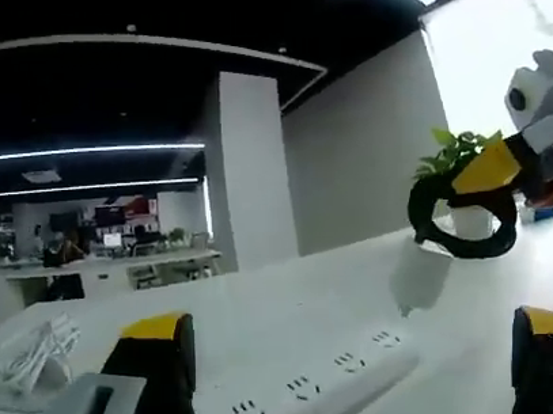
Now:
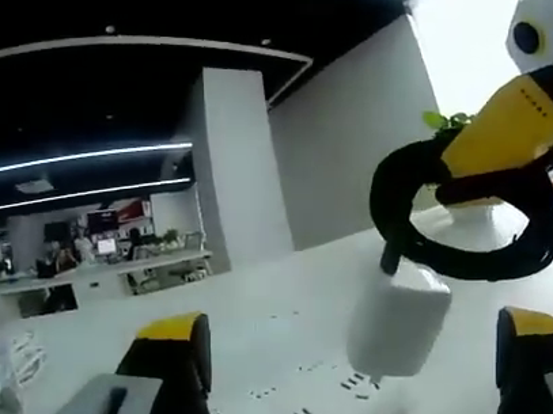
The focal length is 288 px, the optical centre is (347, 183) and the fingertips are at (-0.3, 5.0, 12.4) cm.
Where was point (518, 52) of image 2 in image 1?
[511, 108]
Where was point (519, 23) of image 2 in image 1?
[513, 89]
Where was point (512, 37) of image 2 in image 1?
[509, 97]
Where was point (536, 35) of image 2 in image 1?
[523, 99]
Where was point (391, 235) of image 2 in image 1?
[423, 231]
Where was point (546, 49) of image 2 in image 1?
[530, 110]
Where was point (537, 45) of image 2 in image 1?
[524, 106]
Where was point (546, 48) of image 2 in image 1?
[530, 109]
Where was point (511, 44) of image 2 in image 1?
[507, 102]
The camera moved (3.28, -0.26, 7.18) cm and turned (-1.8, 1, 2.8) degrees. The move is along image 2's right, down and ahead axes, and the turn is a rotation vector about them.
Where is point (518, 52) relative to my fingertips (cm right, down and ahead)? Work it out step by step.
Same point in image 1: (511, 108)
Lens distortion: too large to triangulate
Estimated depth ≈ 15.4 cm
Right of the camera ≈ 11.5 cm
Down from the camera ≈ -8.8 cm
Offset = (right, down, depth) − fingertips = (11.5, -8.8, 15.4) − (-0.3, 5.0, 12.4) = (11.8, -13.8, 3.0) cm
If I closed now, would that point be between the fingertips? no
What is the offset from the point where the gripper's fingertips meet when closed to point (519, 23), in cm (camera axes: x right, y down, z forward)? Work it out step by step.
Same point in image 1: (513, 89)
Lens distortion: too large to triangulate
Estimated depth ≈ 14.2 cm
Right of the camera ≈ 11.3 cm
Down from the camera ≈ -10.5 cm
Offset = (right, down, depth) − fingertips = (11.3, -10.5, 14.2) − (-0.3, 5.0, 12.4) = (11.6, -15.5, 1.8) cm
If I closed now, would that point be between the fingertips? no
